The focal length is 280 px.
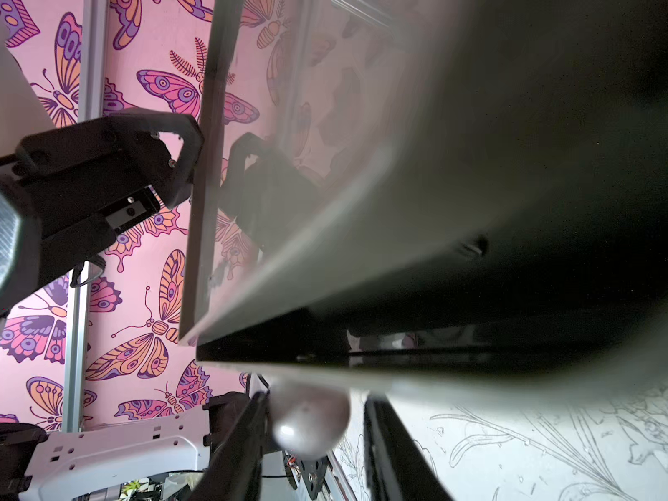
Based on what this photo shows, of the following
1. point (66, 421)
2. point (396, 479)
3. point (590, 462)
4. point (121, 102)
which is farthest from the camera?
point (66, 421)

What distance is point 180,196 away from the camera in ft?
0.596

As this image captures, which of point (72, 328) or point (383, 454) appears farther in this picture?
point (72, 328)

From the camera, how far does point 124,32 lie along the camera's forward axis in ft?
1.611

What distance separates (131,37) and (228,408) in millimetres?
636

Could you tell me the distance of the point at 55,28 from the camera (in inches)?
17.65

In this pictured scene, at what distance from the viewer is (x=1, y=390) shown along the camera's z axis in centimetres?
53.7

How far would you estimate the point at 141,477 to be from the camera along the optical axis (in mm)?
332

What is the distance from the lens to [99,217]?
15.2 cm

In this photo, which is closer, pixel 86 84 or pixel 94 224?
pixel 94 224

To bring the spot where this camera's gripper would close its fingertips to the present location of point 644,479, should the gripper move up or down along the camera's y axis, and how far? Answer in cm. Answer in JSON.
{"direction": "down", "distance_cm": 6.0}

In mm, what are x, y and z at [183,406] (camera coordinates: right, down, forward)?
(-397, 381, 722)

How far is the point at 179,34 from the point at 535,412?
0.740 meters

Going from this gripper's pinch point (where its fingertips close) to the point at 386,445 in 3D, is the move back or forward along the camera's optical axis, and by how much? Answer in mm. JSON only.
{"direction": "back", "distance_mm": 23}

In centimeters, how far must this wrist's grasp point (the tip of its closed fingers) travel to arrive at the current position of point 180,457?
38.0

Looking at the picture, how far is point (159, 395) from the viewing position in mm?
686

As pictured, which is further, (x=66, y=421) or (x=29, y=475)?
(x=66, y=421)

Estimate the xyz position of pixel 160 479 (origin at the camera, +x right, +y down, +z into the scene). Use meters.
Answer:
(-0.214, 0.263, 0.339)

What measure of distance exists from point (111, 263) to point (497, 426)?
27.35 inches

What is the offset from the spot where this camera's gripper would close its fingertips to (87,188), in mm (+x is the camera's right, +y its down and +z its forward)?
(-136, -82, 56)

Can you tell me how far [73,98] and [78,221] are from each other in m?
0.534

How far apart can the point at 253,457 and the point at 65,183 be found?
0.166m

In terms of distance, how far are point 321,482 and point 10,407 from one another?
26.36 inches

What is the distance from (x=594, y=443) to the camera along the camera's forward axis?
0.173 meters

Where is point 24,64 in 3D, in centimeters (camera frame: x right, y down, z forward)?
(-52.7, -29.4, 44.2)

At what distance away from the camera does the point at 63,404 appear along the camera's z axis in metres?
0.586

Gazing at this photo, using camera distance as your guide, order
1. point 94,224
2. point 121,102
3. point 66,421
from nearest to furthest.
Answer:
point 94,224, point 121,102, point 66,421
